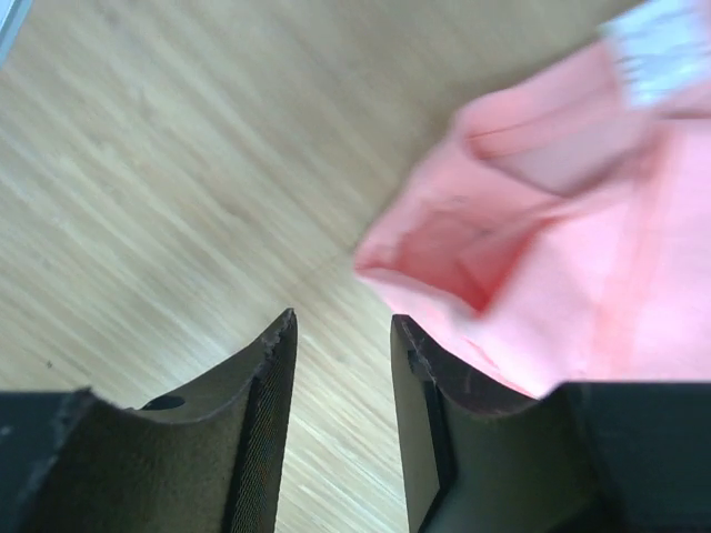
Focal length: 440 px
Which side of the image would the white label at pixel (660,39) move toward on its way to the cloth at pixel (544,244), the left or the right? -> left
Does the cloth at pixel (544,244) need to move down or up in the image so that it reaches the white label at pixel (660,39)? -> up
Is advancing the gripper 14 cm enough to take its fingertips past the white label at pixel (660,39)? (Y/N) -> Y
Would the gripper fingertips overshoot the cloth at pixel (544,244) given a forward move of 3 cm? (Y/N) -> N
